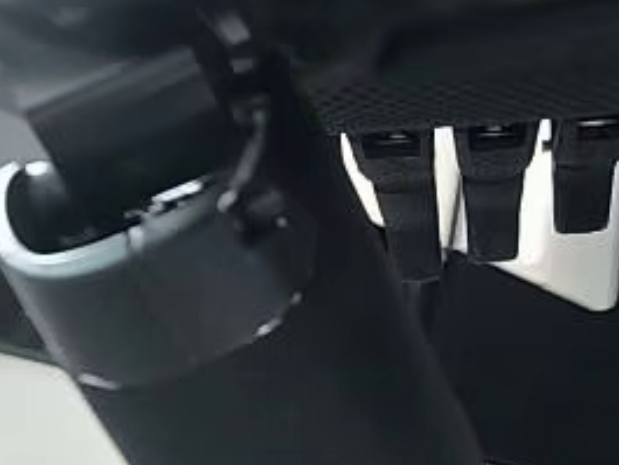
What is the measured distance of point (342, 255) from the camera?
2.53 inches

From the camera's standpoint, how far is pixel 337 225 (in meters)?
0.064

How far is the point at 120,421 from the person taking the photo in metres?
0.066

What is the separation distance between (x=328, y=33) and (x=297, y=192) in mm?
13

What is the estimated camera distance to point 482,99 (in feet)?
0.242

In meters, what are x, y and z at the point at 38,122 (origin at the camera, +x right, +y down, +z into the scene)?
(-0.021, -0.008, 0.060)

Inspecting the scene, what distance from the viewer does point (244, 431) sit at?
6.4cm

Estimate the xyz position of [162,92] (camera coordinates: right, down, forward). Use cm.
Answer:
(-1.1, -1.1, 5.8)

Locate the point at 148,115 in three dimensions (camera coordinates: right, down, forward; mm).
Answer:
(-12, -9, 59)

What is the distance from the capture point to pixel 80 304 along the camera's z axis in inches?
2.40

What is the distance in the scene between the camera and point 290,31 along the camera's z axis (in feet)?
0.193

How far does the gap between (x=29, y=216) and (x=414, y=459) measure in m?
0.042

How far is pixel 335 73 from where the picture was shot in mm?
63

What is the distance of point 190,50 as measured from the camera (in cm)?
5.8
